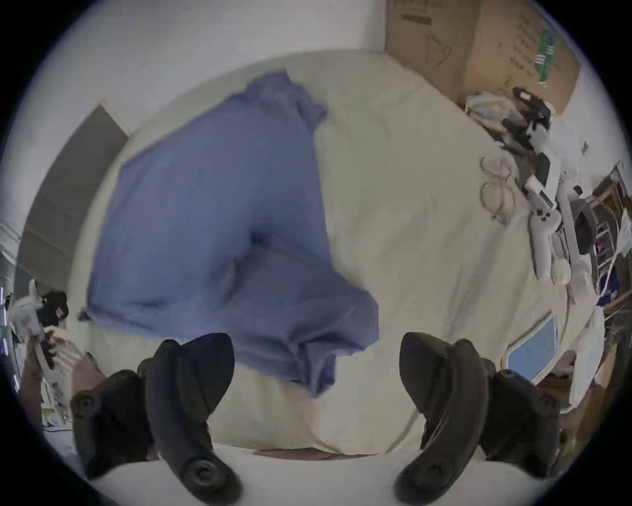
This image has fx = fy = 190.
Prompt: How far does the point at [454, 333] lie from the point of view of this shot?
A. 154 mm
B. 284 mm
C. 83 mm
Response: A

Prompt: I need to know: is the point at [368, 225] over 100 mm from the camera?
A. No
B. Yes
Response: B

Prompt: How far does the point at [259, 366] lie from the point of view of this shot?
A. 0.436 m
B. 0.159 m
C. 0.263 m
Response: B

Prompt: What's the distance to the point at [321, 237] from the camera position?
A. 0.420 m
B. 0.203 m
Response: B

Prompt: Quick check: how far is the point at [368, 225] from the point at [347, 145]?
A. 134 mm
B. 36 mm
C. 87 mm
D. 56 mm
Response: A

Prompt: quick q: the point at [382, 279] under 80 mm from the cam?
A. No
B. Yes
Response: A

